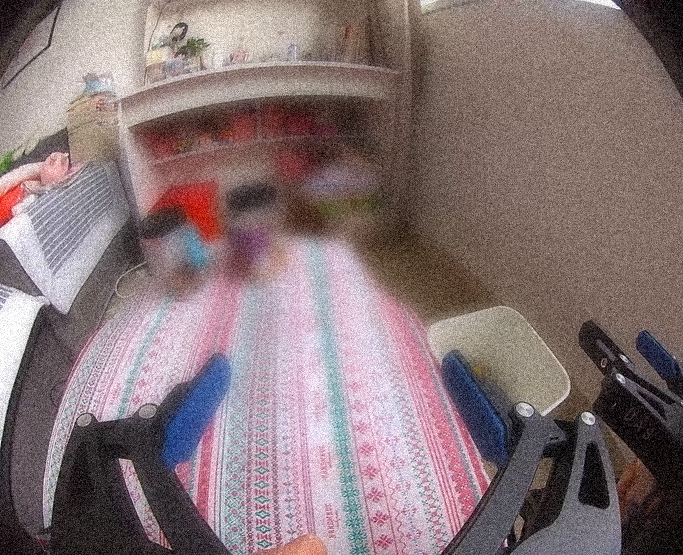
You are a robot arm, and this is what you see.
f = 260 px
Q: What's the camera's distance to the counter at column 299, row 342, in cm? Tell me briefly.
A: 38.0 centimetres or so.
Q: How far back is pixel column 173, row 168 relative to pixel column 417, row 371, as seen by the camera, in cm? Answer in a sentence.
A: That's about 63.4 centimetres.
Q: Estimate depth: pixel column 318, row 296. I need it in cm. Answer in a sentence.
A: I'd estimate 44.8 centimetres.
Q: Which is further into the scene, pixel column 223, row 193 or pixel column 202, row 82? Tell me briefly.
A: Probably pixel column 223, row 193.
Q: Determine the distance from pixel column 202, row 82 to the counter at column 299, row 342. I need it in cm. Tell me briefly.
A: Close to 82.3 centimetres.
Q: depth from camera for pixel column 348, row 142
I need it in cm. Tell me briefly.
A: 112.9 centimetres.
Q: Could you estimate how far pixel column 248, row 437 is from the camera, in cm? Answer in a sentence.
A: It's roughly 25.7 centimetres from the lens.
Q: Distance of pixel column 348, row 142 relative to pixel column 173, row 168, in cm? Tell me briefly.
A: ~83.9 centimetres
